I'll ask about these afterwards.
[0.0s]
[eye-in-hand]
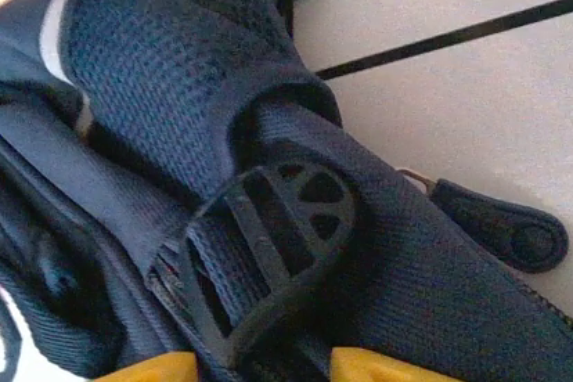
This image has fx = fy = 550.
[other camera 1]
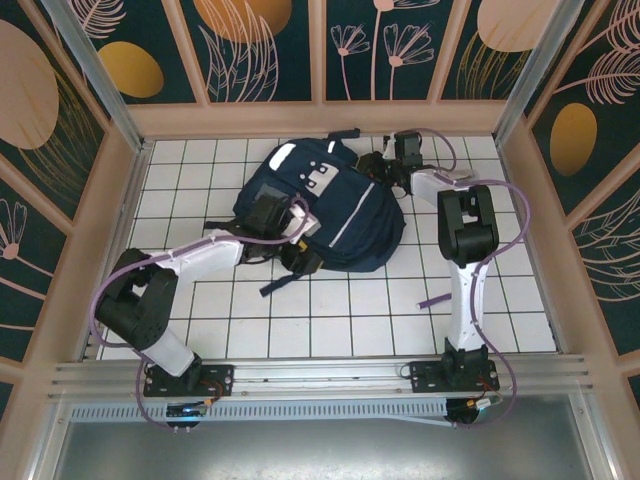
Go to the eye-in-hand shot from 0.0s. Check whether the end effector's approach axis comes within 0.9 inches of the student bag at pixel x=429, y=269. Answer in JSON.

{"result": false}

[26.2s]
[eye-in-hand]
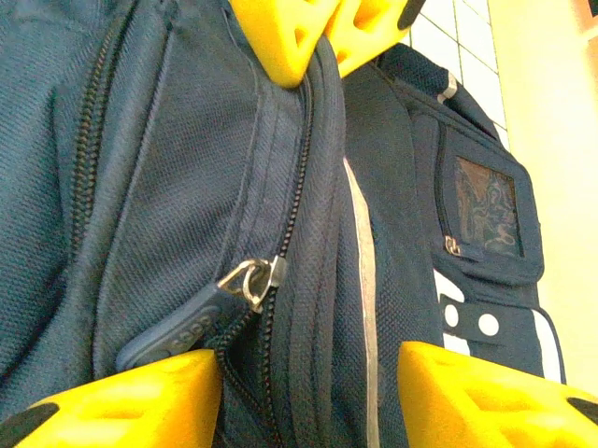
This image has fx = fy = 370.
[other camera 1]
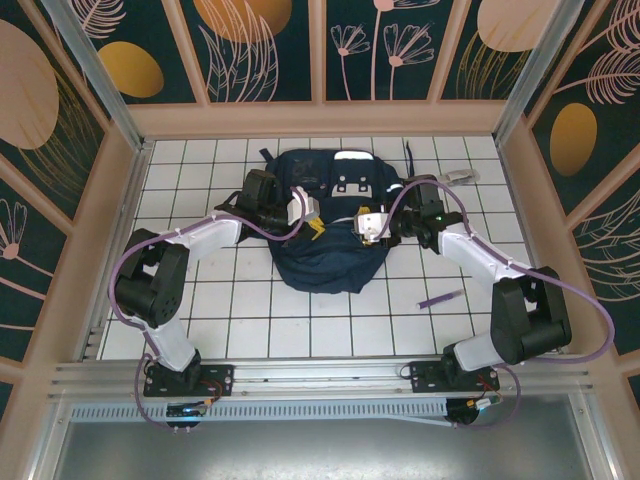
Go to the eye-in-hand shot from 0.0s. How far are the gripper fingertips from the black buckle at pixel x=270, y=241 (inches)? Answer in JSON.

{"result_in": 1}

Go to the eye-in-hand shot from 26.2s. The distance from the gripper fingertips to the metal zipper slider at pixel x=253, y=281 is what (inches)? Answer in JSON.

{"result_in": 1}

